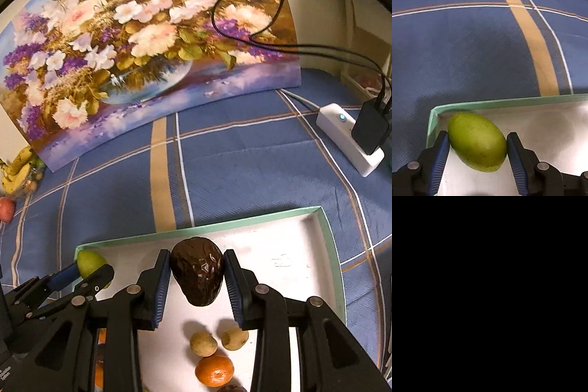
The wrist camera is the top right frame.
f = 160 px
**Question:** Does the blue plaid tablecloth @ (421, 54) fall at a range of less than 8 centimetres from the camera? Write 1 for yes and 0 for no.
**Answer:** 0

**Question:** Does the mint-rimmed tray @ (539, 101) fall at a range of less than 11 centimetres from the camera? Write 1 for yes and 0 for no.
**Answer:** 0

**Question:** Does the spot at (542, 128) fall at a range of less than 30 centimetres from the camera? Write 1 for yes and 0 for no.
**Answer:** 1

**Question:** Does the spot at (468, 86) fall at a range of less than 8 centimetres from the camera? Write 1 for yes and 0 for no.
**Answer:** 0

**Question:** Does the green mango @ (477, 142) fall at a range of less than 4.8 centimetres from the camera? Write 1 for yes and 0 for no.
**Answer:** 0

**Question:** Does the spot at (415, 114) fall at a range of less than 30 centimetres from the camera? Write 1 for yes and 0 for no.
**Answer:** 1

